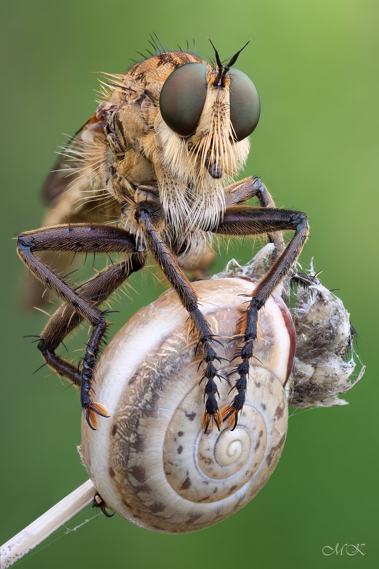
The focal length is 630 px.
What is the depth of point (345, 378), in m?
0.027
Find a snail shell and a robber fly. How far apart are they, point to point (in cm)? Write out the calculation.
Snail shell: pixel (172, 410), depth ≈ 2.1 cm
Robber fly: pixel (160, 206), depth ≈ 2.7 cm
Gap across the image ≈ 0.8 cm
Depth gap = 2.7 − 2.1 = 0.6 cm
Straight-line distance = √(gap across the image² + depth gap²) = √(0.8² + 0.6²) = 1.0 cm
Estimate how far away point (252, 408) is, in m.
0.022
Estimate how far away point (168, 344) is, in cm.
2.2
